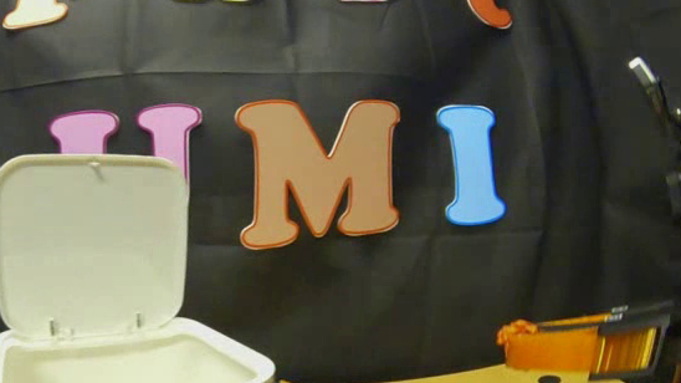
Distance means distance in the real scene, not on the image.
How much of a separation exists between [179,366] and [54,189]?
255 millimetres

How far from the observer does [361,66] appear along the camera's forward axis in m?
0.772

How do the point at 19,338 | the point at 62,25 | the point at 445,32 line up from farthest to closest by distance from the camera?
the point at 445,32 → the point at 62,25 → the point at 19,338

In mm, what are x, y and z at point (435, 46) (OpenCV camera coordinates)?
(241, -350, 817)

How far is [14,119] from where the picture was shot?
589 millimetres

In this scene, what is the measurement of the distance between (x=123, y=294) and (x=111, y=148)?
1.441 feet

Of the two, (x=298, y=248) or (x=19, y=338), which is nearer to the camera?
(x=19, y=338)

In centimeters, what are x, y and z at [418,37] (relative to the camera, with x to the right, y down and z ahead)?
(20.1, -36.8, 80.6)

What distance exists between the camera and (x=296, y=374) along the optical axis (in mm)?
765

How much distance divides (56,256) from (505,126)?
889mm

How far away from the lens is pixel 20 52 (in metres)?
0.590

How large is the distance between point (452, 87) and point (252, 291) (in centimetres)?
64.1

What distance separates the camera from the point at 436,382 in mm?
712

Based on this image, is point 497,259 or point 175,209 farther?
point 497,259

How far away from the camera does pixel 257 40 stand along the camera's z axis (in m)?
0.737

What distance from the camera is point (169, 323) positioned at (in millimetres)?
372

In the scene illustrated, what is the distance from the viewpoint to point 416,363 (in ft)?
2.650

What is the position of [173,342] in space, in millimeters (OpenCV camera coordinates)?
(-164, 185, 361)

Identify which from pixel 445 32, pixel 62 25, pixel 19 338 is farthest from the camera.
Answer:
pixel 445 32

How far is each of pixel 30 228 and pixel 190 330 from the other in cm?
20.3

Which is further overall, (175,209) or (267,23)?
(267,23)

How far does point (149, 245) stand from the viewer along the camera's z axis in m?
0.350

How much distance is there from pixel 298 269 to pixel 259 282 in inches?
3.22
